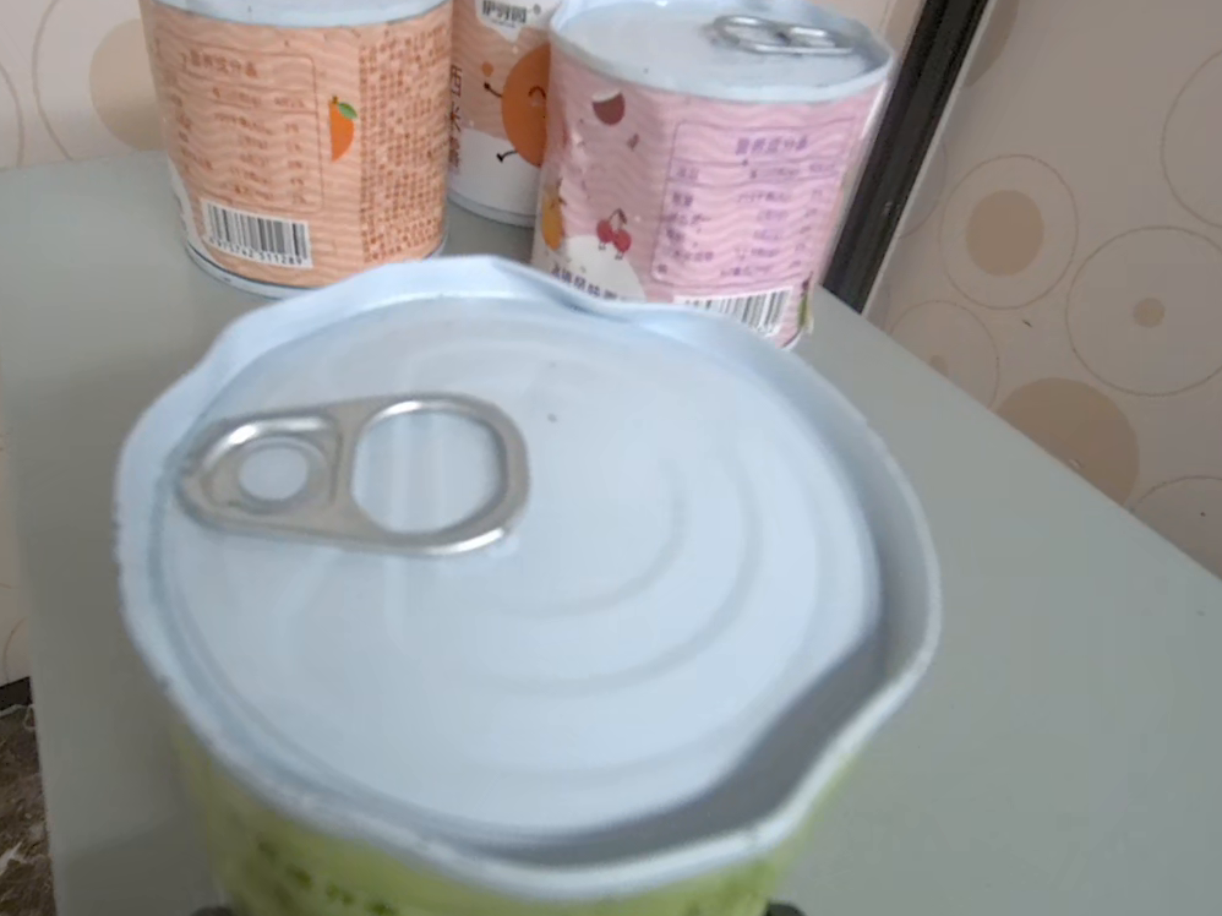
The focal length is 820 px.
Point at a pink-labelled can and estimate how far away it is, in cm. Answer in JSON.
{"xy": [716, 93], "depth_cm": 15.8}
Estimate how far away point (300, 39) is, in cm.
17.3
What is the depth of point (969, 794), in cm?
12.7
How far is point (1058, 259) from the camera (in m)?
0.58
